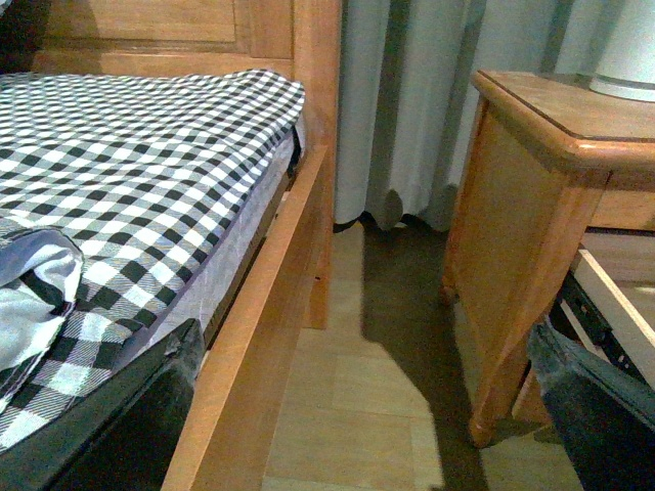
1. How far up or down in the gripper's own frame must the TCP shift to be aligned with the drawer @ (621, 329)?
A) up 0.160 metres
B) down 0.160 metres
B)
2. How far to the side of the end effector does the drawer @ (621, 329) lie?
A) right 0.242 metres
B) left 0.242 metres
A)
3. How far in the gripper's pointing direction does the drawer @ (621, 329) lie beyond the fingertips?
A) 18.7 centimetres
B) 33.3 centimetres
A)
